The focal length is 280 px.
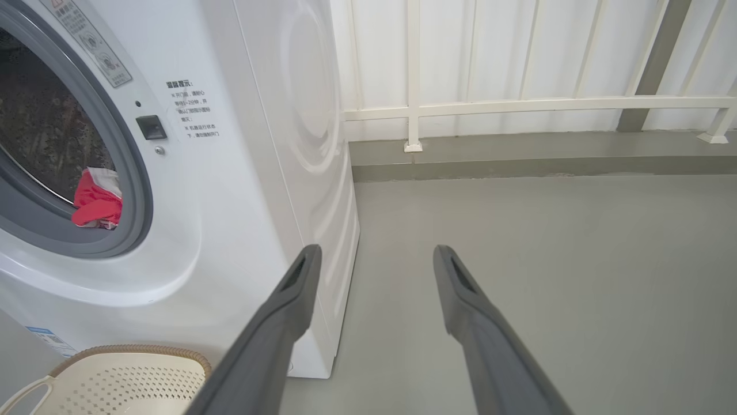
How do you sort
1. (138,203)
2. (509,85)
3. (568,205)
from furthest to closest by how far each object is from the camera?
(509,85) → (568,205) → (138,203)

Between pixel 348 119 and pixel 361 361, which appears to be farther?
pixel 348 119

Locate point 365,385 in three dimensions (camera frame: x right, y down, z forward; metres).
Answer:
(-0.003, 0.312, 0.495)

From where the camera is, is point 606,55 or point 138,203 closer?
point 138,203

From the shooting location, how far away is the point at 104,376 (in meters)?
0.464

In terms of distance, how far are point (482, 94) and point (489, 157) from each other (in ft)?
0.805

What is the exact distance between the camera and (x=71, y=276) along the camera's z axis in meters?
0.417

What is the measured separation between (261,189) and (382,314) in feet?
1.437

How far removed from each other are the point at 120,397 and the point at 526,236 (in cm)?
95.3

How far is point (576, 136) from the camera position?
1078mm

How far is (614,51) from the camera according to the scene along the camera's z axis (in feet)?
3.049

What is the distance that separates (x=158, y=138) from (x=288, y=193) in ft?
0.450

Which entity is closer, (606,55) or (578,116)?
(606,55)

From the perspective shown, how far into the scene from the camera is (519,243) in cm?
74.2

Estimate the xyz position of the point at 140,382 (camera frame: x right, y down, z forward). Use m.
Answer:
(-0.400, 0.307, 0.482)

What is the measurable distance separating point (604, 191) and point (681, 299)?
0.426m

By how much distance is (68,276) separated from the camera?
0.418 m

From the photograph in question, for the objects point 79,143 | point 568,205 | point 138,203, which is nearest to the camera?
point 138,203

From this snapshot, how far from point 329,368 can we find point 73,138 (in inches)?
24.78

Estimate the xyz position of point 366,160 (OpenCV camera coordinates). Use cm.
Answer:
(-0.3, -17.9, 107.3)

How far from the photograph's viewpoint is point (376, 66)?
3.316ft

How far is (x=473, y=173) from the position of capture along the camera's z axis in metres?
1.015

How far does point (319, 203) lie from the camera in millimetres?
454
